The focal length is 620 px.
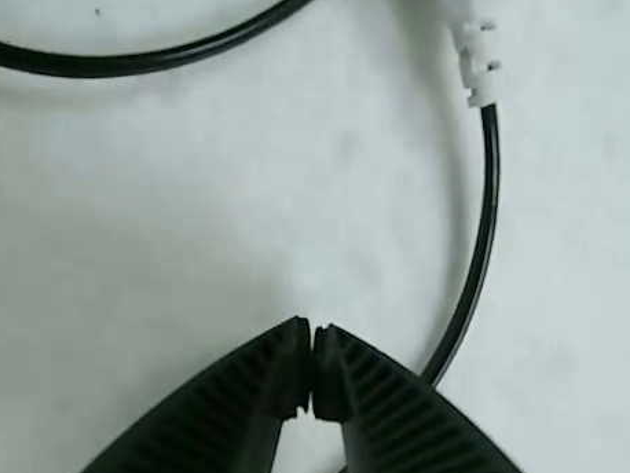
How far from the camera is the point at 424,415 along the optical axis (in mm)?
97

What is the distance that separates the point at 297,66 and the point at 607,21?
0.232 feet

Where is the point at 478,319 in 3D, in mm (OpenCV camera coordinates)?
(37, 19, 140)

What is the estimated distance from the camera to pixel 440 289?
139 mm

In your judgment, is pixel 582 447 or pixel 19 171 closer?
pixel 19 171

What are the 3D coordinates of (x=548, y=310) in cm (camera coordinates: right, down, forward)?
(5.4, 1.7, 14.3)

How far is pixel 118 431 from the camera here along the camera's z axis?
13.0cm

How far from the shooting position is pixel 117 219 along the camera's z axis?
128mm

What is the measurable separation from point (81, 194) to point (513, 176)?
3.62 inches

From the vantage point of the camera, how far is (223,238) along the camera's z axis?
0.429ft

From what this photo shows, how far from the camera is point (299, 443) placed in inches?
5.36

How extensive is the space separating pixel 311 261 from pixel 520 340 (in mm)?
52

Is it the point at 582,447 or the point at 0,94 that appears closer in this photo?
the point at 0,94

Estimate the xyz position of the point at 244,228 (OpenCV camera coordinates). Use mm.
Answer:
(-15, -2, 131)

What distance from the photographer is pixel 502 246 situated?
0.460 feet

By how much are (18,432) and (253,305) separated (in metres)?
0.05

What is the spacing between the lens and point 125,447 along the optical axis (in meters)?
0.09

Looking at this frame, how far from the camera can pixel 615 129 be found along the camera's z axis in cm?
14.2
